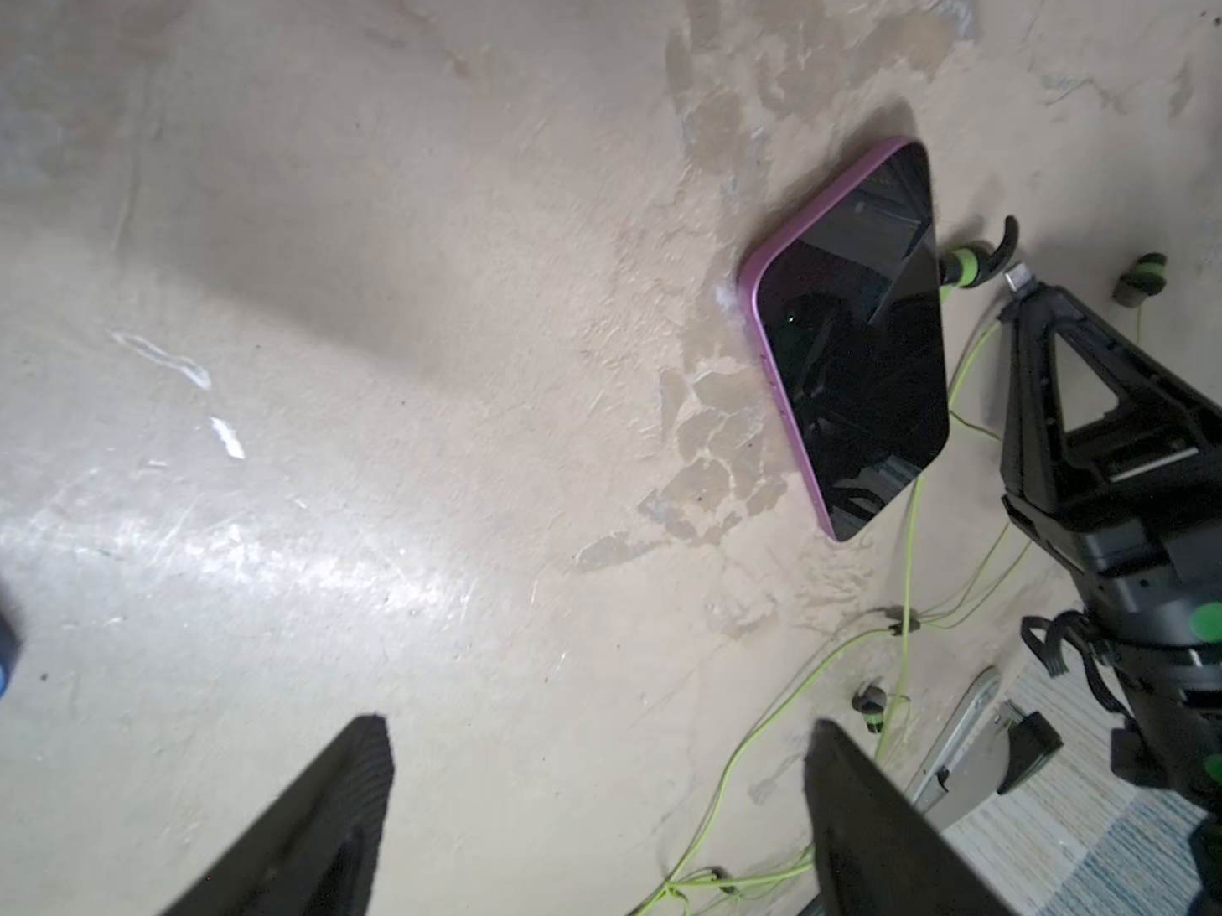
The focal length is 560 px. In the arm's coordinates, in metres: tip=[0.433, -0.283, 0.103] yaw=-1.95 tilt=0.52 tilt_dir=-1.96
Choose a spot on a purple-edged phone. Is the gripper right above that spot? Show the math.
Purple-edged phone: pixel (842, 279)
Where the gripper would land: (466, 506)
Gap right in the picture ≈ 0.122 m
Gap up in the picture ≈ 0.047 m
Picture right, in the arm's axes = (cos(yaw), sin(yaw)) = (cos(-1.95), sin(-1.95)) = (-0.370, -0.929)
Picture up, in the arm's axes = (-sin(yaw), cos(yaw)) = (0.929, -0.370)
Move = gap right * picture right + gap up * picture up = 0.122 * (-0.370, -0.929) + 0.047 * (0.929, -0.370) = (-0.001, -0.131) m
Goal = tip + move = (0.433, -0.283) + (-0.001, -0.131) = (0.432, -0.414) m
Length of the move = sqrt((-0.001)^2 + (-0.131)^2) = 0.131 m
Lined up (within 0.02 m)? 0.131 >= 0.02, so no
